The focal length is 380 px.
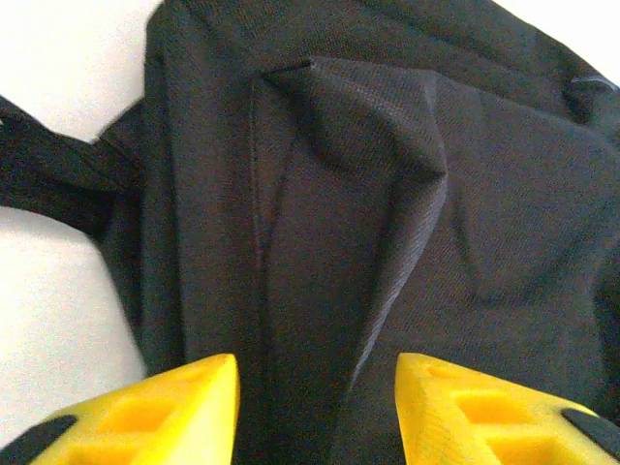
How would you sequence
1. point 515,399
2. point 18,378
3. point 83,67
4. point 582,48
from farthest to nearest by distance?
point 582,48 → point 83,67 → point 18,378 → point 515,399

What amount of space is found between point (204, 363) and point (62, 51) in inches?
5.74

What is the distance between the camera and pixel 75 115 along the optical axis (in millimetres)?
153

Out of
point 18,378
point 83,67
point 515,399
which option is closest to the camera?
point 515,399

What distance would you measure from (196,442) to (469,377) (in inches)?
2.10

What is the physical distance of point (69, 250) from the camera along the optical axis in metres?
0.146

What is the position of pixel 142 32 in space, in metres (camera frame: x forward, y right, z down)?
(0.171, -0.076, -0.090)

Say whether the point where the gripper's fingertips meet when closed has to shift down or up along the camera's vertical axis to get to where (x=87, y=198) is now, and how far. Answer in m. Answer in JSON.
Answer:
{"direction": "up", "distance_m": 0.047}

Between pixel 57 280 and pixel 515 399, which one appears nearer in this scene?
pixel 515 399

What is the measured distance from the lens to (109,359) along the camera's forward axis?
0.148 meters

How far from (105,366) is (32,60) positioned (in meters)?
0.123

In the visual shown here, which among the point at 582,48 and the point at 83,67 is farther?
the point at 582,48

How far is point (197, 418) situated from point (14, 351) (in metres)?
0.108

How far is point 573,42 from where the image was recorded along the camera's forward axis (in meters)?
0.404

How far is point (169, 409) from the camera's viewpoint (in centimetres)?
7.1

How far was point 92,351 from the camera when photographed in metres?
0.145

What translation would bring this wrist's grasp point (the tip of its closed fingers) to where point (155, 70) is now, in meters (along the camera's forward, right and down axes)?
(0.054, -0.062, -0.097)

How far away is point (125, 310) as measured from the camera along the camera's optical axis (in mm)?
146

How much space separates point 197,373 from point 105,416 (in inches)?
0.78

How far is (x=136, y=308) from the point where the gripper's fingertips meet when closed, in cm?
8.5

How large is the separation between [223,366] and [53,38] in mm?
154

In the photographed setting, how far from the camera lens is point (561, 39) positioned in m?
0.400

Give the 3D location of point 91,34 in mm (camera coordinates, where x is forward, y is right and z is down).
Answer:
(161, -94, -84)

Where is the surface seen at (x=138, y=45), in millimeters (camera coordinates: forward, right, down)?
(170, -78, -83)

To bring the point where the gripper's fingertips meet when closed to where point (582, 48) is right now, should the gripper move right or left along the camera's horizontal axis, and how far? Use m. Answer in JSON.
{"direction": "right", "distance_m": 0.298}

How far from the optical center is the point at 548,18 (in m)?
0.369
